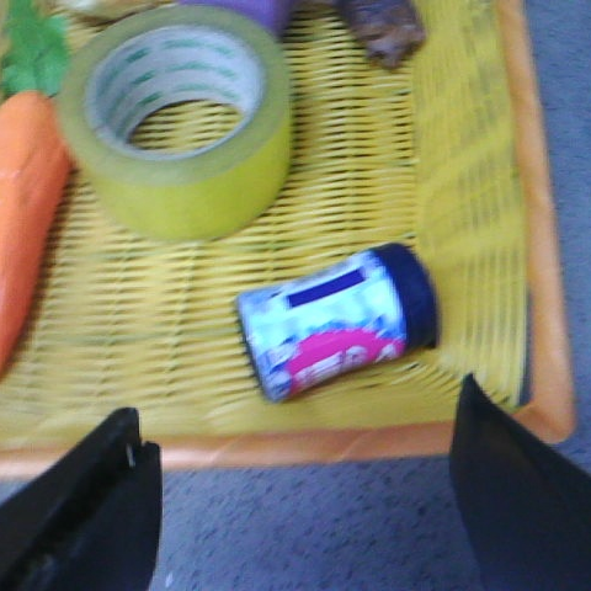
Query: If this photo were flipped top to bottom, which half would the tape appear in, left or right?
Result: left
Query: If the camera were centred on the tape and should pan to centre the small bottle at (x=315, y=326), which pan direction would be an error, right or left?
Result: left
Query: Would the toy carrot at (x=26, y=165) mostly fit inside a crop of the image's left half?
Result: yes
Query: If the photo were rotated 180 degrees, would the toy carrot be to the right or left of the small bottle at (x=315, y=326)?
Result: right
